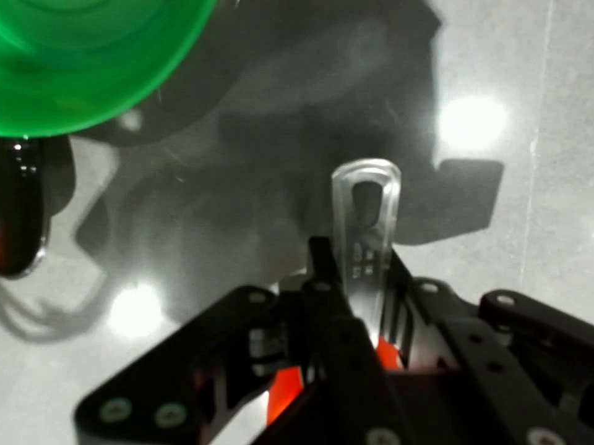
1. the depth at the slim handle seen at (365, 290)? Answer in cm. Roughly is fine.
roughly 16 cm
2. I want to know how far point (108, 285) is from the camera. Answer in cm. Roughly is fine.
roughly 20 cm
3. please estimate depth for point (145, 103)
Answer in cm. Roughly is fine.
roughly 17 cm
